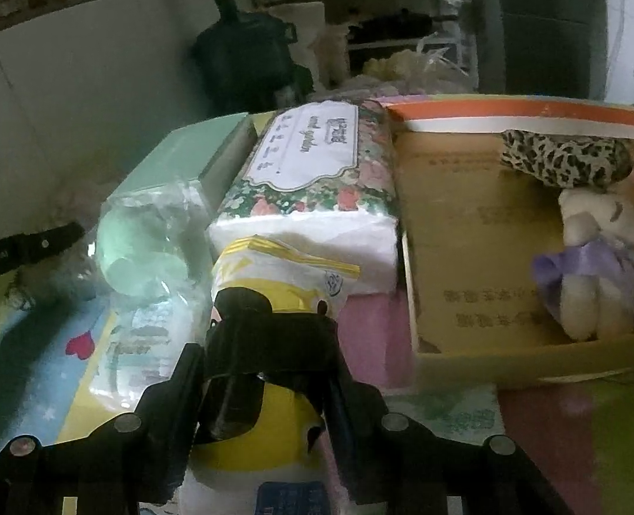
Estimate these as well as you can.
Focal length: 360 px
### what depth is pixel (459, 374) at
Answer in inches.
4.5

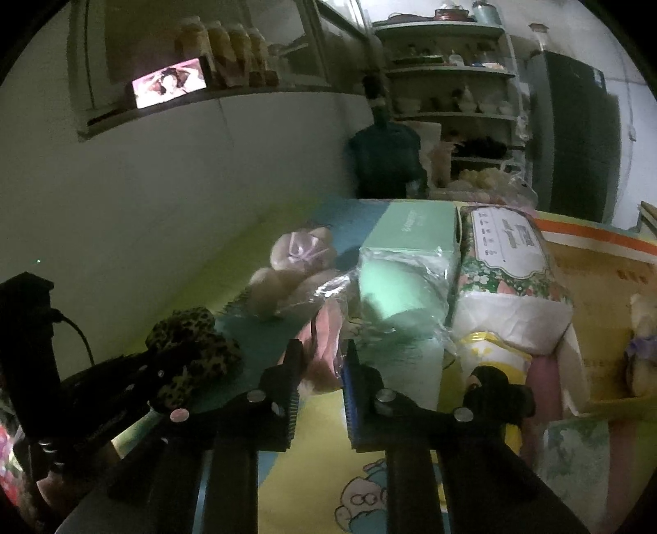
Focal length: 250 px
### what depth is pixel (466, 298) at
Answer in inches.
5.2

